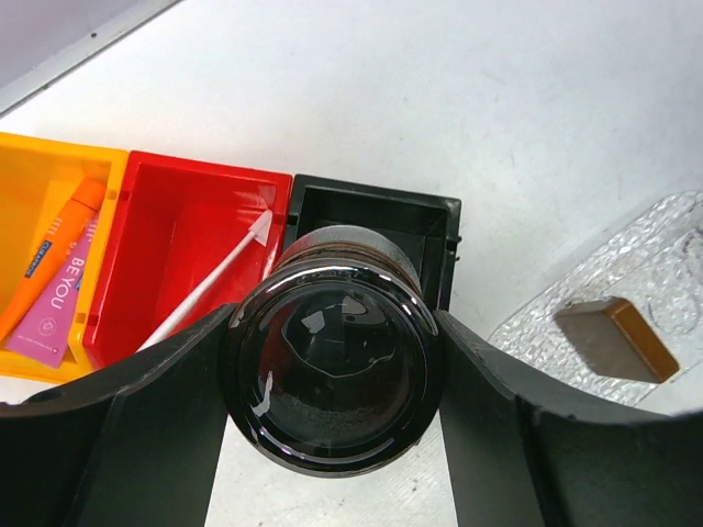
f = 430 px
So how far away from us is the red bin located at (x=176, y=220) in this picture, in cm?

37.1 centimeters

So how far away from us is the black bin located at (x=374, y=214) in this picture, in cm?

33.4 centimeters

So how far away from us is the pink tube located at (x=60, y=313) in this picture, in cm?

32.3 centimeters

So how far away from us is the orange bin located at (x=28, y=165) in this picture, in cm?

32.8 centimeters

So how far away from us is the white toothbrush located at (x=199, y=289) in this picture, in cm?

33.7 centimeters

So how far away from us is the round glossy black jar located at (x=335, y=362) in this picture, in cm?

12.9 centimeters

